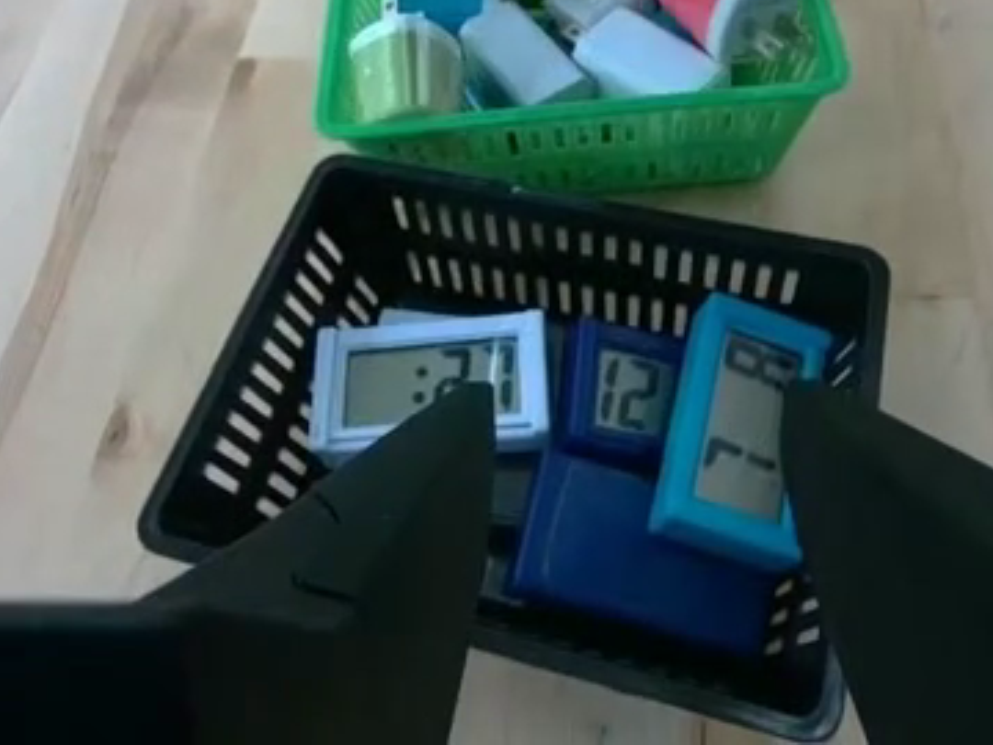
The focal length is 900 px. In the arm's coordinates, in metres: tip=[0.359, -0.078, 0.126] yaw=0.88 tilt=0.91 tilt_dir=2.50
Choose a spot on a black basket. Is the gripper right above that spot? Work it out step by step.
Black basket: at (503, 263)
Where the gripper would land: (642, 600)
Error right in the image ≈ -0.035 m
Error up in the image ≈ 0.093 m
Image right, in the arm's axes = (cos(yaw), sin(yaw)) = (cos(0.88), sin(0.88)) = (0.637, 0.771)
Image up, in the arm's axes = (-sin(yaw), cos(yaw)) = (-0.771, 0.637)
Move = error right · image right + error up · image up = -0.035 · (0.637, 0.771) + 0.093 · (-0.771, 0.637) = (-0.094, 0.032) m
Target = tip + move = (0.359, -0.078) + (-0.094, 0.032) = (0.265, -0.046) m
Distance to move = √((-0.094)² + 0.032²) = 0.099 m
Lined up (within 0.02 m)? 0.099 ≥ 0.02, so no
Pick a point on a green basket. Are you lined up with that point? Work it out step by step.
Green basket: at (583, 142)
Where the gripper would land: (642, 600)
Error right in the image ≈ -0.011 m
Error up in the image ≈ 0.127 m
Image right, in the arm's axes = (cos(yaw), sin(yaw)) = (cos(0.88), sin(0.88)) = (0.637, 0.771)
Image up, in the arm's axes = (-sin(yaw), cos(yaw)) = (-0.771, 0.637)
Move = error right · image right + error up · image up = -0.011 · (0.637, 0.771) + 0.127 · (-0.771, 0.637) = (-0.105, 0.072) m
Target = tip + move = (0.359, -0.078) + (-0.105, 0.072) = (0.254, -0.006) m
Distance to move = √((-0.105)² + 0.072²) = 0.127 m
Lined up (within 0.02 m)? 0.127 ≥ 0.02, so no
